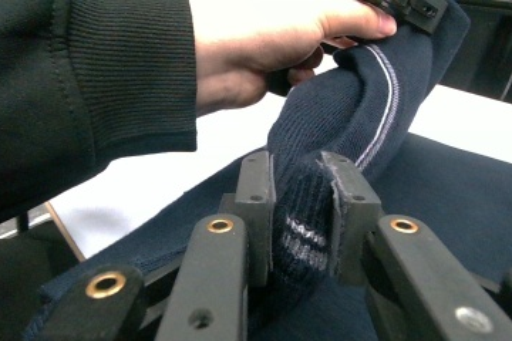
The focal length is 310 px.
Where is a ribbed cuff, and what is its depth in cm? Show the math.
Pixel: (131, 39)
Opposite edges: (77, 80), (195, 75)
Size in the image = √((195 - 77)² + (80 - 75)²) = 118 px
Actual size ≈ 5.0 cm
Distance = focal length × actual size / size in the image = 310 × 5.0 / 118 = 13.1 cm
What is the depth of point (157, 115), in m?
0.149
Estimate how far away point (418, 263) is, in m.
0.060
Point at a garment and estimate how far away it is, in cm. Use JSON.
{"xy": [83, 88], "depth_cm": 12.6}
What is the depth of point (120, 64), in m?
0.132
